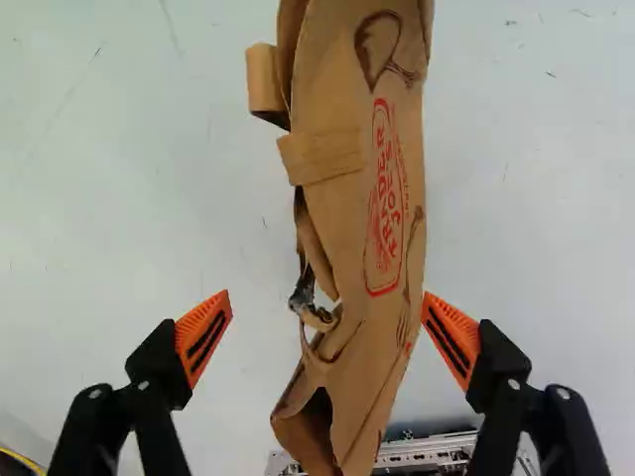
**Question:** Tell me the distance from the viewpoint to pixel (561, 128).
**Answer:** 34.9 centimetres

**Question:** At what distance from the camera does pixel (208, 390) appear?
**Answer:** 57.9 centimetres

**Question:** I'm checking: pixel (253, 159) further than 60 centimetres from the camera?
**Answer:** no

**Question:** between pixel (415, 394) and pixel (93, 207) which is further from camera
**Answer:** pixel (415, 394)

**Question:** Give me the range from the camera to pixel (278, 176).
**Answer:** 39.8 centimetres

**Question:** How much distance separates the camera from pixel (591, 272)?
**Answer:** 42.2 centimetres

